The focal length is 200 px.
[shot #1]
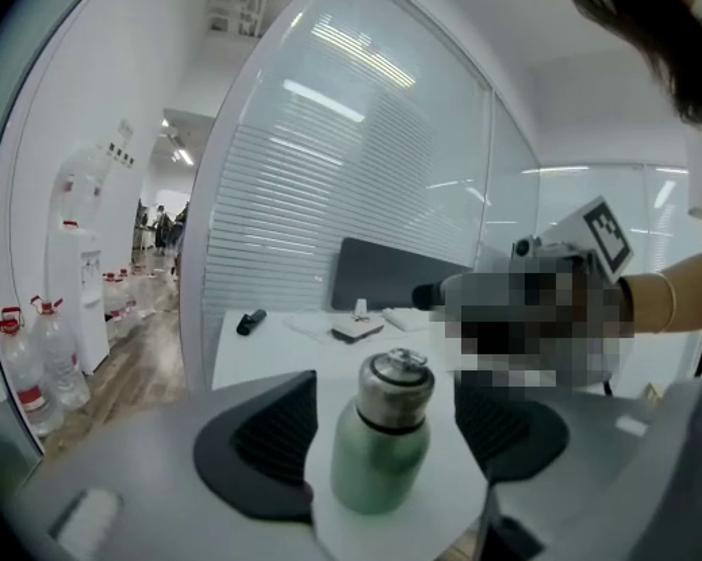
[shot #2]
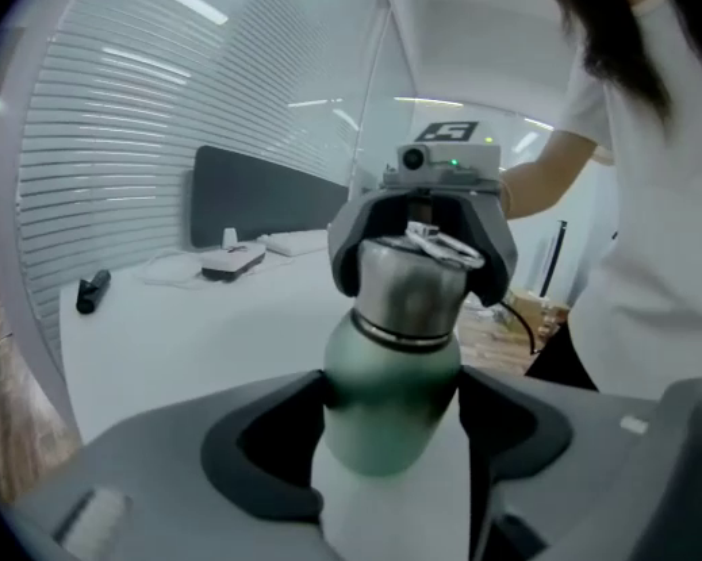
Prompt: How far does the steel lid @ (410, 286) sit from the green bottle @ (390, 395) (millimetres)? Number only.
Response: 56

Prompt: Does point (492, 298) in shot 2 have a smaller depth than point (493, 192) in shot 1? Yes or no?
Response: yes

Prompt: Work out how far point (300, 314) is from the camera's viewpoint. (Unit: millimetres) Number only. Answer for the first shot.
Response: 601

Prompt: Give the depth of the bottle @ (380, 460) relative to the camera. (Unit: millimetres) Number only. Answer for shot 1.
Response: 120

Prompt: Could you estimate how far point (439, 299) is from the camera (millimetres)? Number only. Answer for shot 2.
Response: 82

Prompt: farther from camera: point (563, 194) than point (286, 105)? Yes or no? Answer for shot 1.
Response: yes

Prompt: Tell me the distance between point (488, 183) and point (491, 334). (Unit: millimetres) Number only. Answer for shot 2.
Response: 1950

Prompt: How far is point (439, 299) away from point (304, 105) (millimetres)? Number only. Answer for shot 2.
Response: 872

